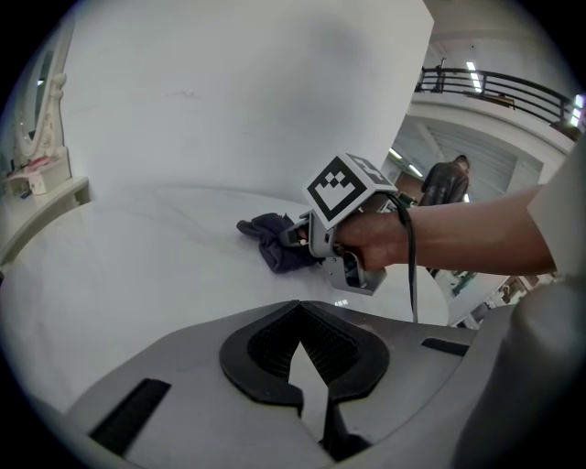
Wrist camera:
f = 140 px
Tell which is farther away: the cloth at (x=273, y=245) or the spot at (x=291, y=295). the cloth at (x=273, y=245)
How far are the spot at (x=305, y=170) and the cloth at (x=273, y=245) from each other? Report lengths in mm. ~346 mm
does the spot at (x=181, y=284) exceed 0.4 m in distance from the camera nope
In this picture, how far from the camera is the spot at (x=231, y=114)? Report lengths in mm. ~302 mm
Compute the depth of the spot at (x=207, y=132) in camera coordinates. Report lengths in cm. ~30.8 cm
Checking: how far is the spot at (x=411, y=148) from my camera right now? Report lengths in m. ~3.036 m
